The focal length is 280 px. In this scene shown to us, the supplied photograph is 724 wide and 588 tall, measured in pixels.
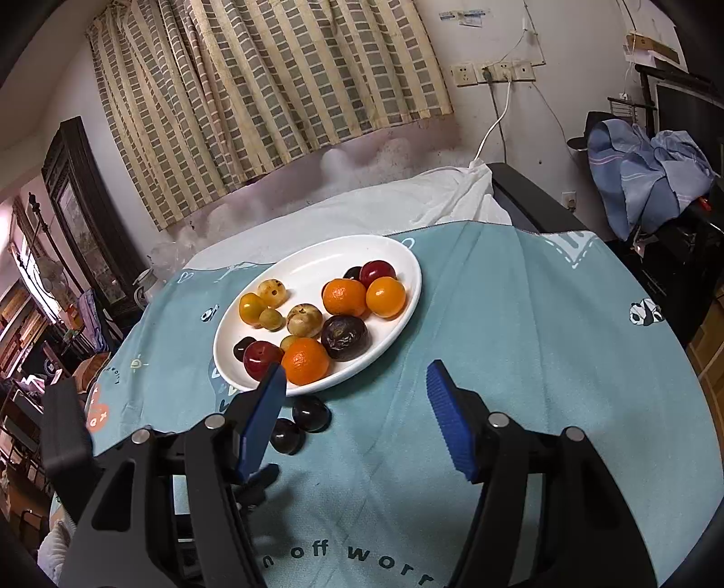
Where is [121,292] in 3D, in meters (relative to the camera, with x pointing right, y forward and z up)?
(-1.456, 1.245, 0.019)

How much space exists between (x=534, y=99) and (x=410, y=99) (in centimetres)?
52.6

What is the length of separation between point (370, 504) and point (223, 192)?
115.0 cm

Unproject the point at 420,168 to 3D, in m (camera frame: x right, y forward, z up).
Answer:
(0.241, 0.992, 0.502)

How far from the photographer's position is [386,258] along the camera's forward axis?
1.119 ft

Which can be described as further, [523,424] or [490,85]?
[490,85]

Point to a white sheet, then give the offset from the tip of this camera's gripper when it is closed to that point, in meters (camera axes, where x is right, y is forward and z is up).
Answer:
(362,208), offset (0.006, 0.412, 0.212)

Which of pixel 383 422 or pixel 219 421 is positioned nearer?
pixel 219 421

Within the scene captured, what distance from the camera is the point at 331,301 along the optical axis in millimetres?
275

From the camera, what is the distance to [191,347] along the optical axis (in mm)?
375

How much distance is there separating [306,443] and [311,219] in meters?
0.488

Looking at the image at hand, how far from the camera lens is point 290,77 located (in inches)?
30.45

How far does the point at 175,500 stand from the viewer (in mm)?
174

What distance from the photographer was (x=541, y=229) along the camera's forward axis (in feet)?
1.002

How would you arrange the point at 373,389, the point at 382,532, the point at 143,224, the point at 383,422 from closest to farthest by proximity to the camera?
the point at 382,532 < the point at 383,422 < the point at 373,389 < the point at 143,224

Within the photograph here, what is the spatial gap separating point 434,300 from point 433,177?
37.4 cm

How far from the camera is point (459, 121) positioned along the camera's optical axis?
33.33 inches

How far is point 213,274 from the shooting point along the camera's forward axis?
0.566 metres
